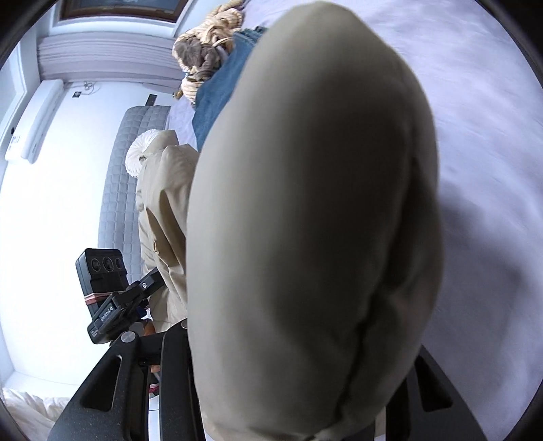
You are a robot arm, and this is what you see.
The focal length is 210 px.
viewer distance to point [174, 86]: 165.8 cm.
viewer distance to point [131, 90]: 138.1 cm.
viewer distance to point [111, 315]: 15.5 cm.
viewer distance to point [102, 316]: 15.1 cm.
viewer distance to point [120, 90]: 130.3 cm.
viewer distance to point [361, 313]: 4.8 cm.
